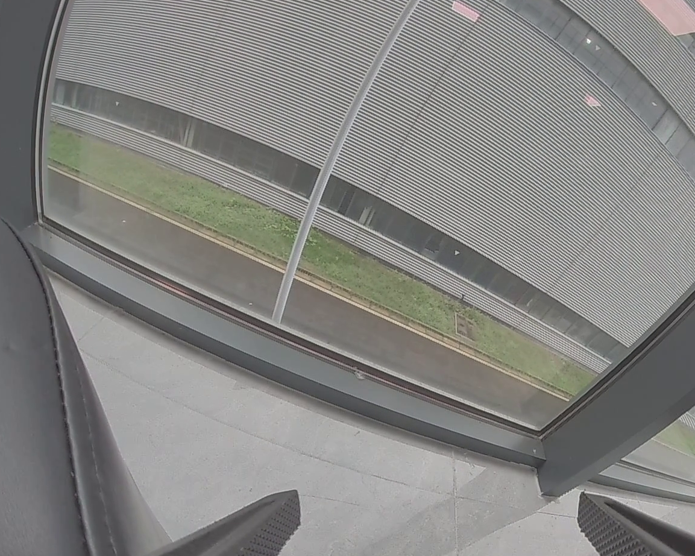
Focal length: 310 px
Of pixel (628, 465) and pixel (342, 545), the shallower in depth is pixel (342, 545).
Comparing pixel (408, 59) and pixel (257, 356), the more distant object is pixel (257, 356).
The camera is separated from pixel (445, 435) by 506 mm.
Along the camera's viewing axis, pixel (384, 254) is 487 mm out.
